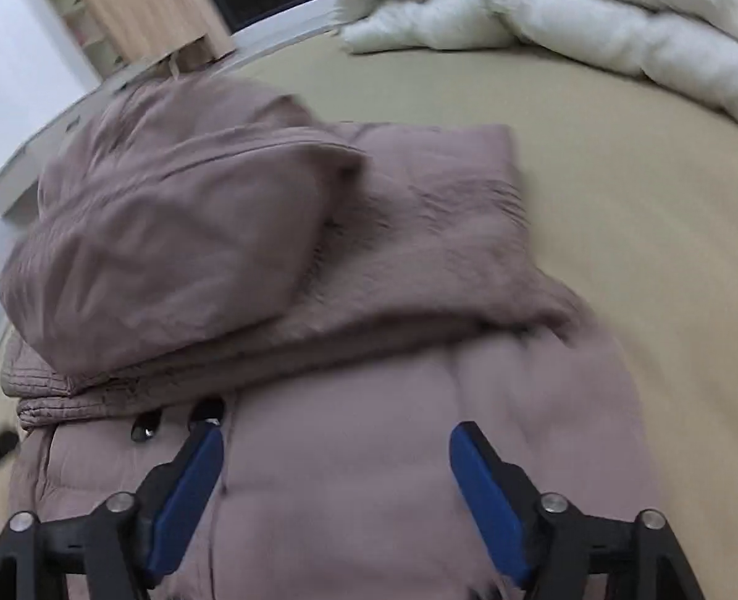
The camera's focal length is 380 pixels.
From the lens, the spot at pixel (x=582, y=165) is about 26 centimetres away.
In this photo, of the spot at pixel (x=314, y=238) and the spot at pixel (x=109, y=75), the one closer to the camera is the spot at pixel (x=314, y=238).
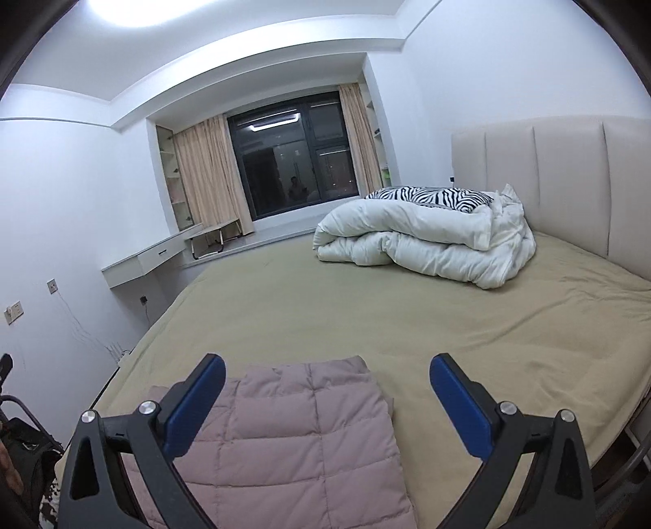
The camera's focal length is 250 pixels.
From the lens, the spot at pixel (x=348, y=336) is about 60 centimetres away.
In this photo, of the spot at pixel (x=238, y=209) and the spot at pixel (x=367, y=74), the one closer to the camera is the spot at pixel (x=367, y=74).
